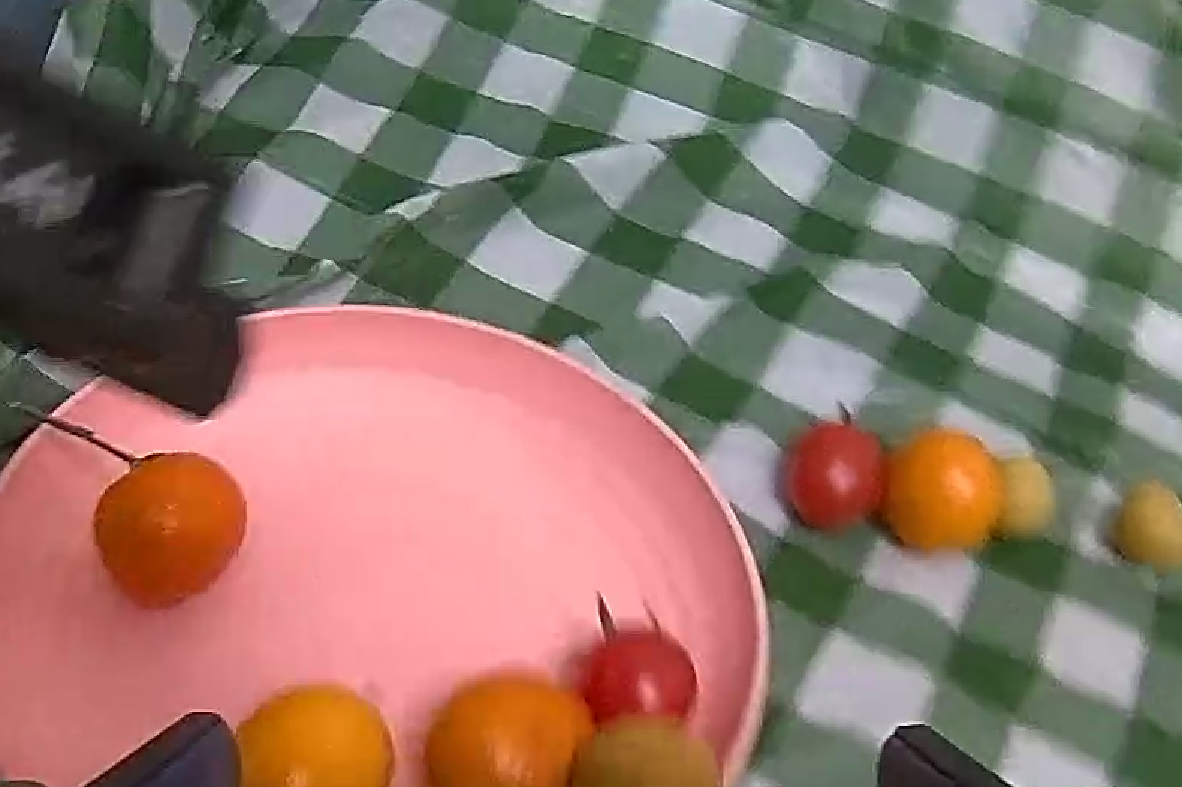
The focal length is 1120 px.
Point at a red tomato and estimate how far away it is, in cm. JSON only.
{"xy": [835, 473], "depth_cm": 33.4}
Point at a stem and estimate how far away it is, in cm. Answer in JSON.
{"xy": [84, 434], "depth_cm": 28.0}
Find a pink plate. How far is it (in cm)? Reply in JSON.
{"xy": [424, 425], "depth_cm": 32.5}
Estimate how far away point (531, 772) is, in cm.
23.1
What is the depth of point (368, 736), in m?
0.235
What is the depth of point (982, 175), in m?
0.455
